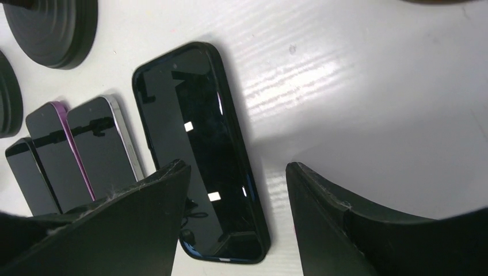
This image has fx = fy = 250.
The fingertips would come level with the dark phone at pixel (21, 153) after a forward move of 0.087 m.
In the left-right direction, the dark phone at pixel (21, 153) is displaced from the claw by 0.257 m left.
